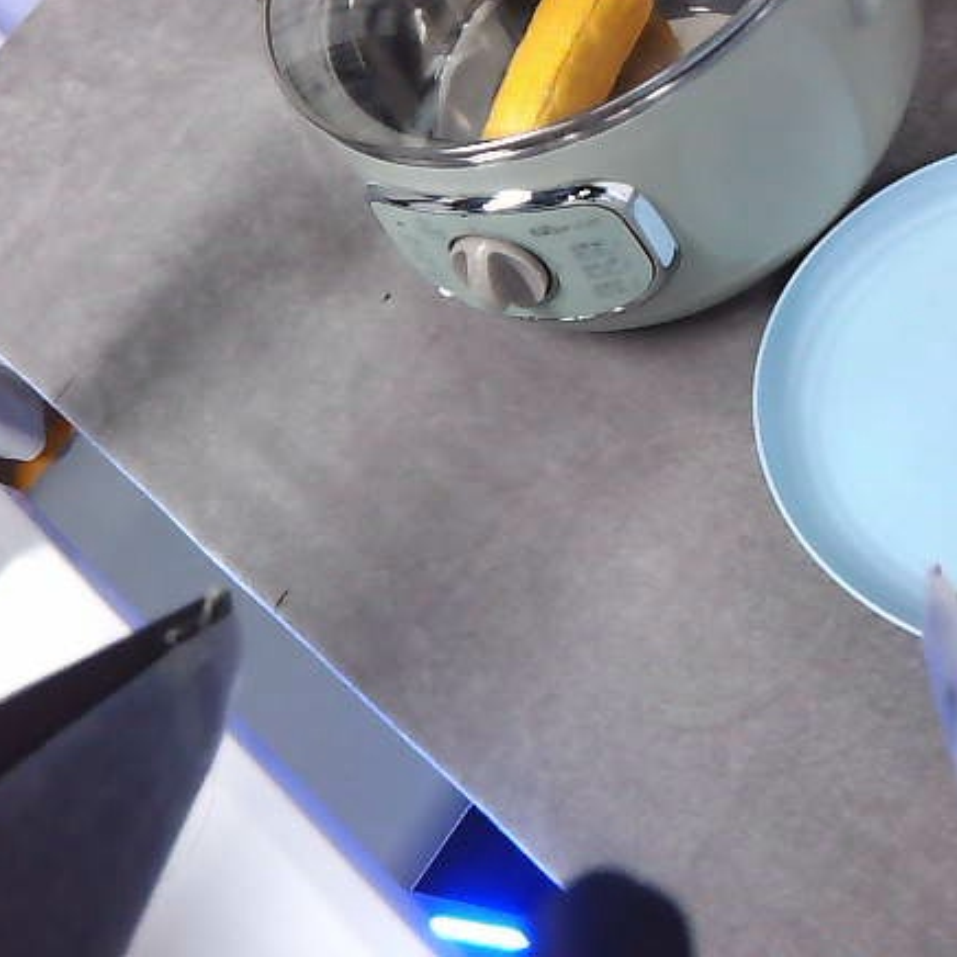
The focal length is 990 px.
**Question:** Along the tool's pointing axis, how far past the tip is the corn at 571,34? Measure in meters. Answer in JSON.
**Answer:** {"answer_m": 0.324}

